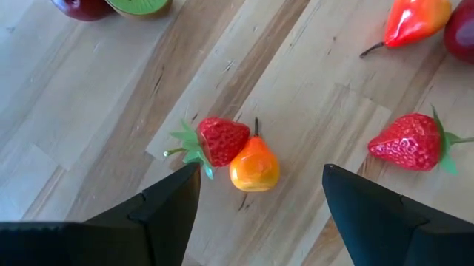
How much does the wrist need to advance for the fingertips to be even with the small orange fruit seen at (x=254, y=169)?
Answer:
approximately 2.4 centimeters
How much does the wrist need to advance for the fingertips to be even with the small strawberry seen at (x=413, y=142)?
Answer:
approximately 1.9 centimeters
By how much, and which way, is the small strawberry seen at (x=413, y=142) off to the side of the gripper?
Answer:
8.1 centimeters right
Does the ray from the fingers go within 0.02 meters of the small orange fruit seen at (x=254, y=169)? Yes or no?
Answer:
yes
